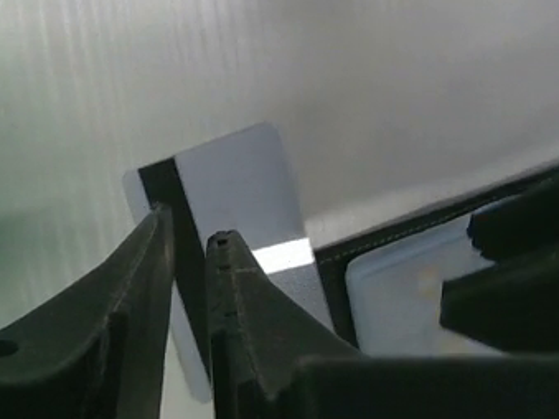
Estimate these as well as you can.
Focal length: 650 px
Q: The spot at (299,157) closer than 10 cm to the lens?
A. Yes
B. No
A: B
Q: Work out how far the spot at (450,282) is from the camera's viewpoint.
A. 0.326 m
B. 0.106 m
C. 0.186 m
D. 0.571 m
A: C
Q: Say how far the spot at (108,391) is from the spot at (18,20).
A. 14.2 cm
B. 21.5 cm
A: A
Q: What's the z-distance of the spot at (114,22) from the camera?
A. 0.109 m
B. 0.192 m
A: B
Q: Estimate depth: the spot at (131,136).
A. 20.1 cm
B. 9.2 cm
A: A
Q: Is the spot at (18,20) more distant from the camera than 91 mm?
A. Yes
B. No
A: A
